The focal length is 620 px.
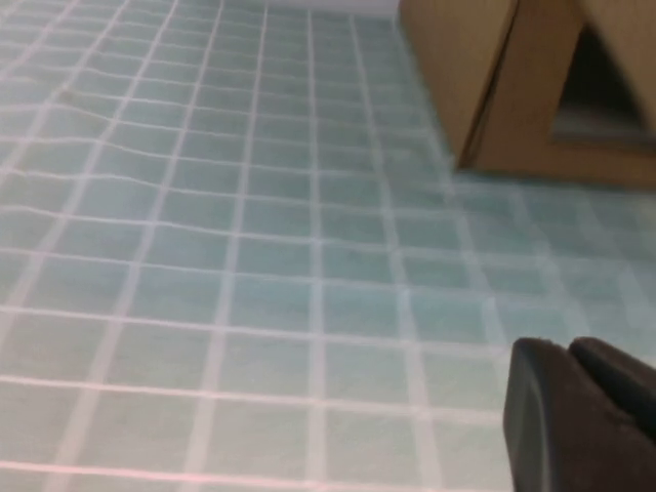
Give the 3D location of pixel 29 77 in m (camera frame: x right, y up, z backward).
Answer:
(-0.232, 0.141, -0.498)

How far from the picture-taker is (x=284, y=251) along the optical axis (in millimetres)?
368

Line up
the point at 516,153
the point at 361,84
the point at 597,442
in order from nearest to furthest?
the point at 597,442, the point at 516,153, the point at 361,84

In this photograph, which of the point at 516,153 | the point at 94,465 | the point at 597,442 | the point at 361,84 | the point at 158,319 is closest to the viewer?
the point at 597,442

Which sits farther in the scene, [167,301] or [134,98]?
[134,98]

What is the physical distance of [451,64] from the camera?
526mm

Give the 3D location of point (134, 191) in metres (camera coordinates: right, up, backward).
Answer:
(-0.118, 0.040, -0.393)

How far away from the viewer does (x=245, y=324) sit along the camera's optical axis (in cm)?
31.5

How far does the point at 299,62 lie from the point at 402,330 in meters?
0.372

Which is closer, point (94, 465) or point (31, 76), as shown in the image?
point (94, 465)

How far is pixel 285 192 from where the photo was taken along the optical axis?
420mm

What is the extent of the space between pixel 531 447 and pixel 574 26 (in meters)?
0.389

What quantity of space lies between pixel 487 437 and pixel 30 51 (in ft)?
1.599

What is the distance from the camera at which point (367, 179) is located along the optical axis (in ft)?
1.481

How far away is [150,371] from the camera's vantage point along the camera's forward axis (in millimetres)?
281

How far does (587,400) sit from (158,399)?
0.213m

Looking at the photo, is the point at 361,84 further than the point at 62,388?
Yes

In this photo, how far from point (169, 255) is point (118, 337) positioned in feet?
0.220

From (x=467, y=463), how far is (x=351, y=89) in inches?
15.60

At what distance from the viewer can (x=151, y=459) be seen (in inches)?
9.69

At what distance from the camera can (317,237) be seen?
38.5 centimetres

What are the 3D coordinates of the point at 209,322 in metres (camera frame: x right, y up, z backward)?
(-0.056, -0.034, -0.312)

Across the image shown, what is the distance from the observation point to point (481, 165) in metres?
0.472
